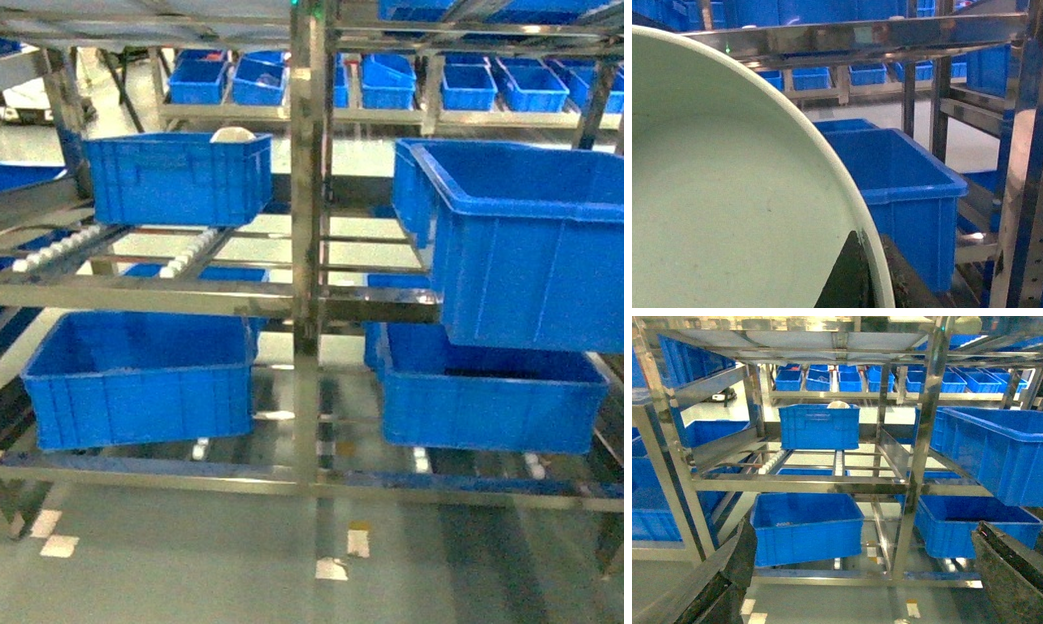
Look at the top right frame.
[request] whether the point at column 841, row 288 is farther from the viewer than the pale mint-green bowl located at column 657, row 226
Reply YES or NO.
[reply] NO
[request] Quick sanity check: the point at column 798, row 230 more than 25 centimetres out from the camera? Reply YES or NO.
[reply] NO
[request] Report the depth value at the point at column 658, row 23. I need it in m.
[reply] Approx. 0.960 metres
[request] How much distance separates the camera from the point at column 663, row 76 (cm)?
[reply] Approx. 9.2 centimetres
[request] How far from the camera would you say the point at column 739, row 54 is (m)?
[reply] Approx. 0.615 metres
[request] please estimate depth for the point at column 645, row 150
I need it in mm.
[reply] Approx. 121 millimetres
